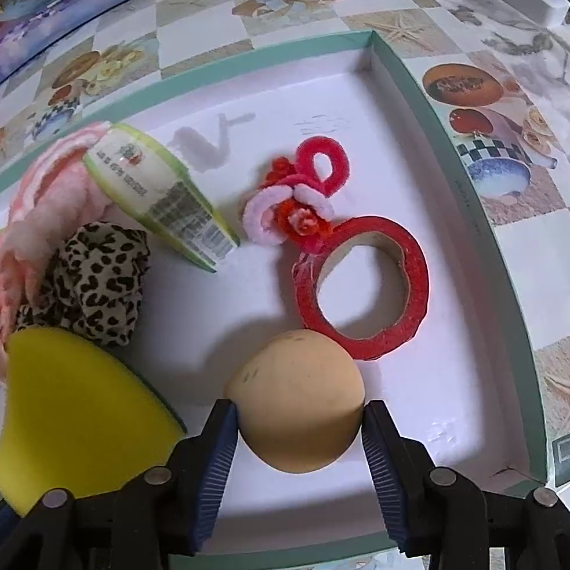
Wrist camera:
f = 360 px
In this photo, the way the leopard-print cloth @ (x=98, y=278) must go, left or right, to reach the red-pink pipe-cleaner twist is right.
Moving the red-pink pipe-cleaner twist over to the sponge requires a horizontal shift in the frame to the left.
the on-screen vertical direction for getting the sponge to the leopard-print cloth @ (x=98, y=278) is up
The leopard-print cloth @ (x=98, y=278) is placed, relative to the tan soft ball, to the left in this shot.
